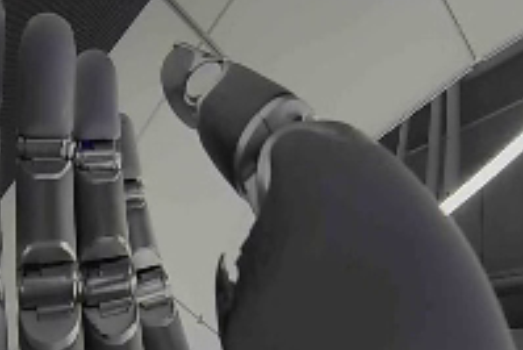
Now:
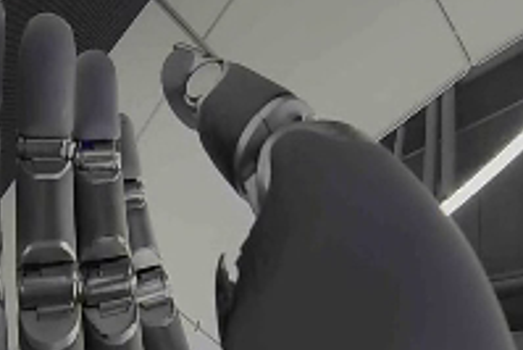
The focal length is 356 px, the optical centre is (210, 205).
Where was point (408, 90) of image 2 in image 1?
[411, 87]
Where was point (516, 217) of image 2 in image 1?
[519, 214]
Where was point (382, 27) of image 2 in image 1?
[386, 23]
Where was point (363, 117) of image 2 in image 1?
[363, 116]
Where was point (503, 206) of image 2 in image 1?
[506, 203]
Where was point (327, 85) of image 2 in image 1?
[331, 80]
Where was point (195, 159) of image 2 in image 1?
[195, 158]
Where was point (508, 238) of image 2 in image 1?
[511, 235]
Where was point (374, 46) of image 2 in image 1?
[378, 41]
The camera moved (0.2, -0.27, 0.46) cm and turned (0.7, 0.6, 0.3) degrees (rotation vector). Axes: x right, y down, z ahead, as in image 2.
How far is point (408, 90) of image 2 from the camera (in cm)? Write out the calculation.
In image 1: (411, 87)
Lens distortion: too large to triangulate
Depth by eye ≈ 151.4 cm
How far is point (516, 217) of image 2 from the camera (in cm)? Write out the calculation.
In image 1: (519, 214)
Lens distortion: too large to triangulate
Depth by eye ≈ 224.6 cm
